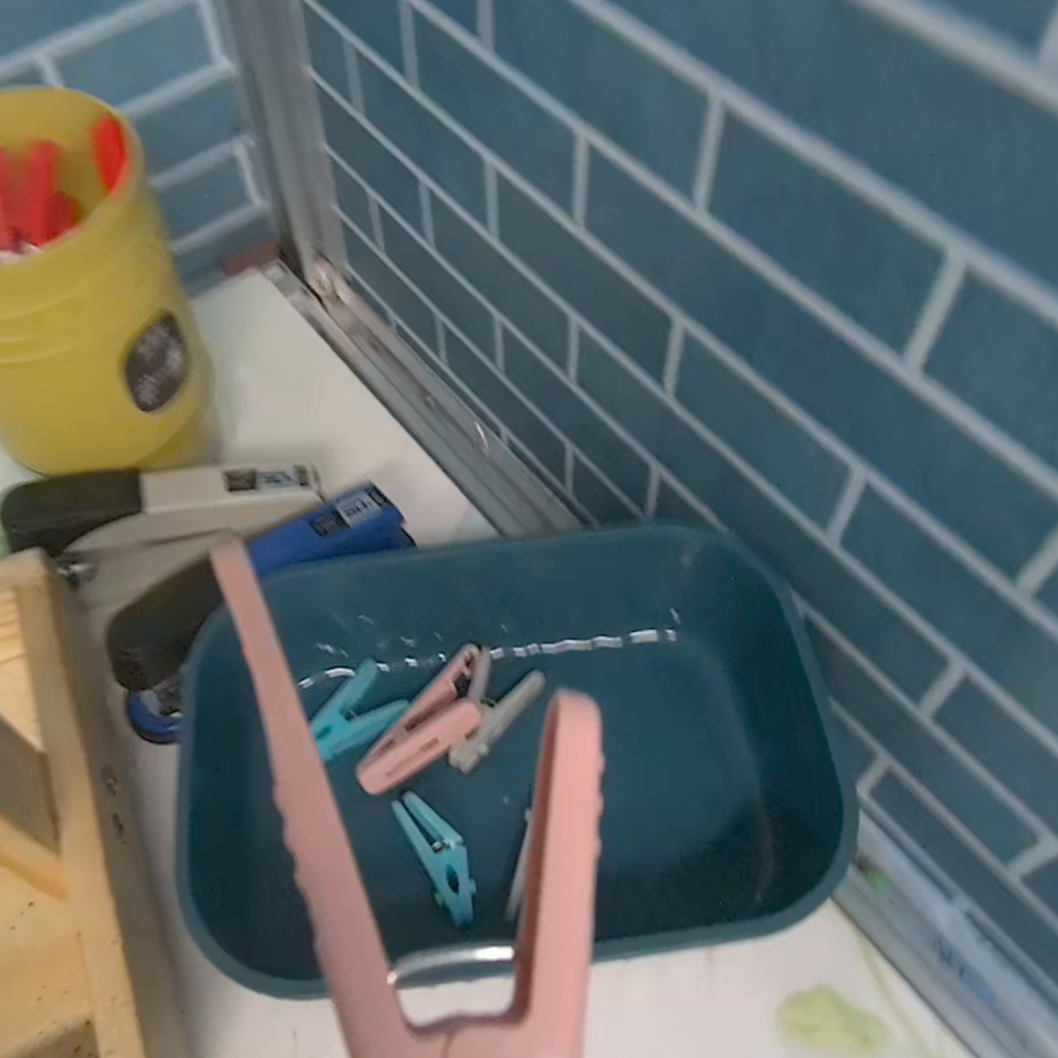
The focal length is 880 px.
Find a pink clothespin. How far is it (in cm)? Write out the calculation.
Location: (445, 709)
Edges: (372, 794), (490, 664)
Span in pixels = √((490 − 372)² + (794 − 664)²) = 176 px
Real span ≈ 7.8 cm
Depth = focal length × real span / span in pixels = 880 × 7.8 / 176 = 39.0 cm
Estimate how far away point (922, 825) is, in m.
0.377
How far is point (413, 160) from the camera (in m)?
0.483
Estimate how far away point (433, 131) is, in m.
0.456
